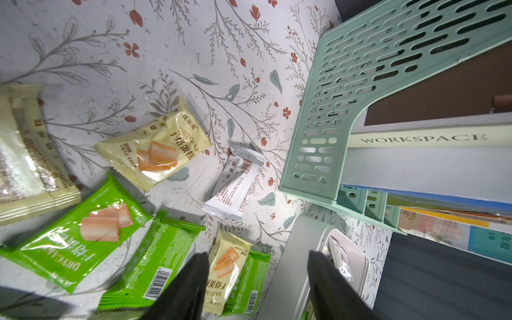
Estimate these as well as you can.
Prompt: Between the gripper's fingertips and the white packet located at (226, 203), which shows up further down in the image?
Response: the gripper's fingertips

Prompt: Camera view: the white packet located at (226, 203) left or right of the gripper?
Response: left

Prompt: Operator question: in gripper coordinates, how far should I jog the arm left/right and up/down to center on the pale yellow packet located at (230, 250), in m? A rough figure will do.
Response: left: 0.03 m, down: 0.09 m

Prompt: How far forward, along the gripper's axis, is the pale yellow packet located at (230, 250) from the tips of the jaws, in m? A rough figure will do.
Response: 0.08 m

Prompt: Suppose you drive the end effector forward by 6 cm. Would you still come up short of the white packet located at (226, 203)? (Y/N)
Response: Y

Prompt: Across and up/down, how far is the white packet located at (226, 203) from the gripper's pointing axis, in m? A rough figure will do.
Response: left: 0.03 m, down: 0.04 m

